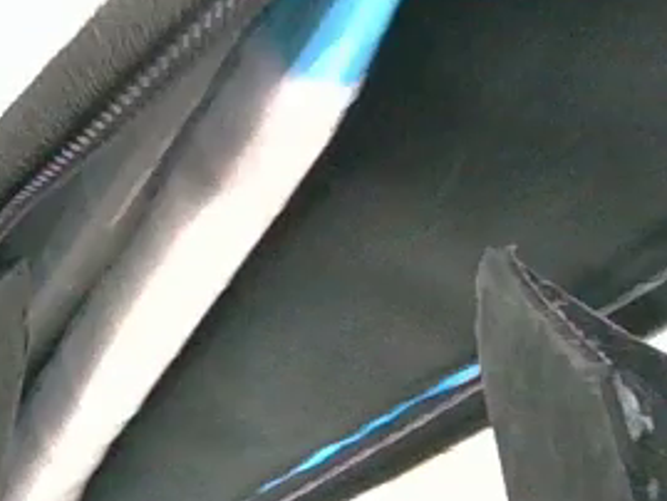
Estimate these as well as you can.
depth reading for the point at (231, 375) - 0.228 metres
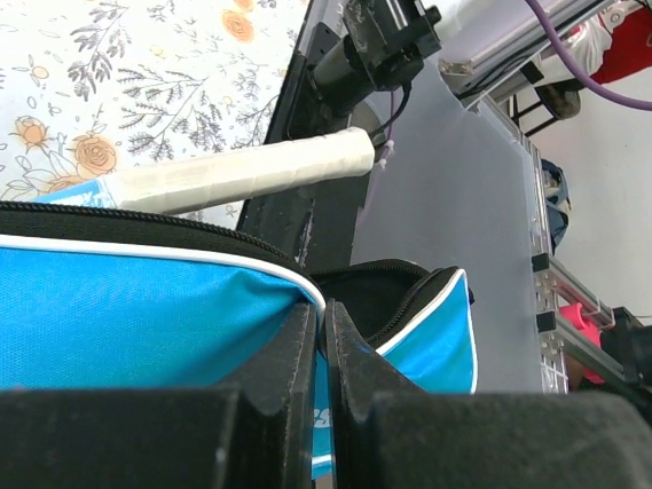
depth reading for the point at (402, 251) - 0.509 metres
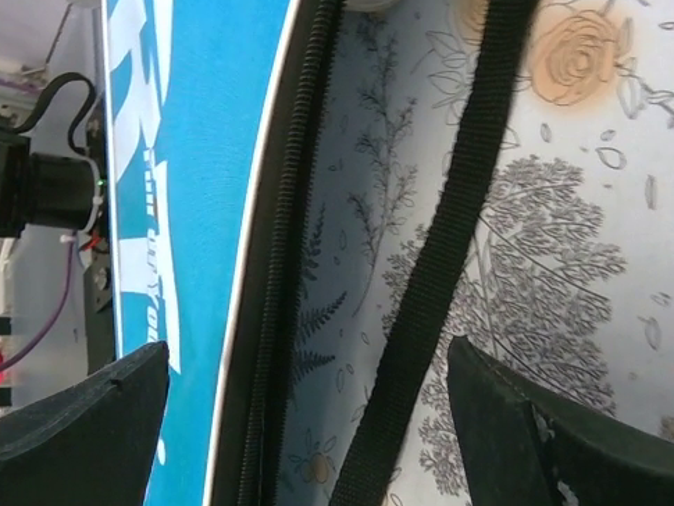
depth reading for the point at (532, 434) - 0.091 metres
